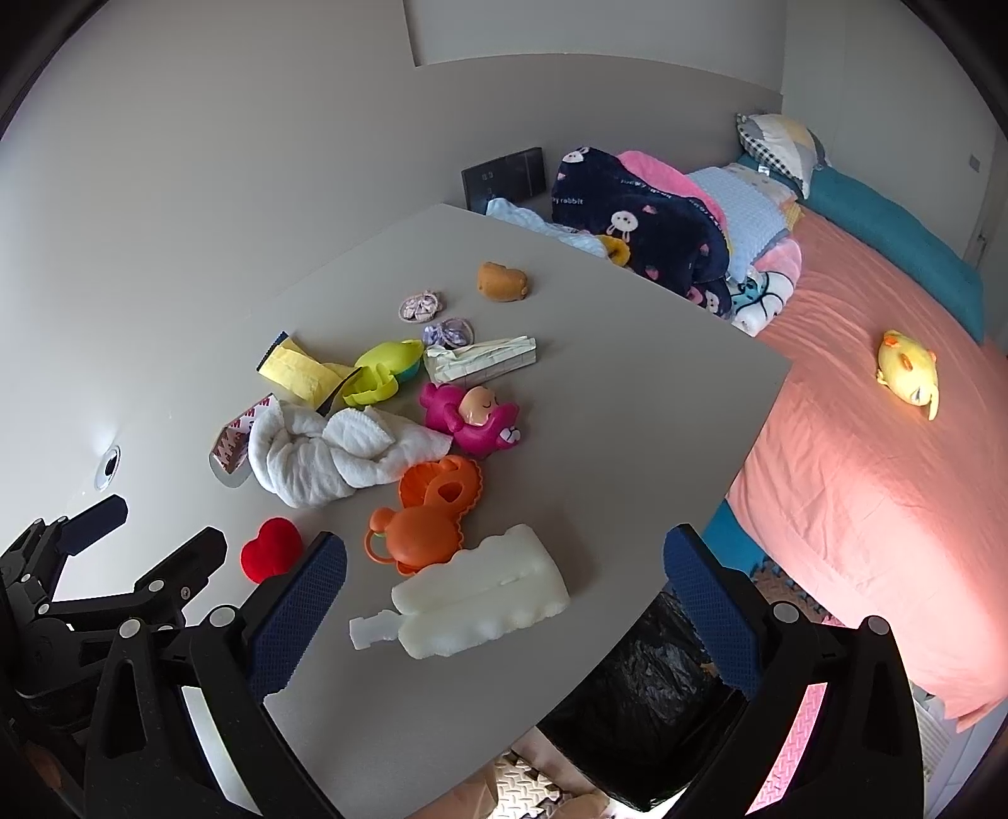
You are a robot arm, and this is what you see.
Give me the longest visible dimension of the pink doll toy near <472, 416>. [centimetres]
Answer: ~7.0cm
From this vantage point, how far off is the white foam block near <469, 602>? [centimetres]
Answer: ~17.2cm
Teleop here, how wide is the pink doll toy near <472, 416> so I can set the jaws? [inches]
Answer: ~1.5in
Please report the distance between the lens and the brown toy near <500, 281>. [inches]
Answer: ~12.5in
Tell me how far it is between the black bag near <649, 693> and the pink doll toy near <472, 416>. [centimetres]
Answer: ~80.0cm
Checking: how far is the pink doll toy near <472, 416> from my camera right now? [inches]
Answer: ~8.9in
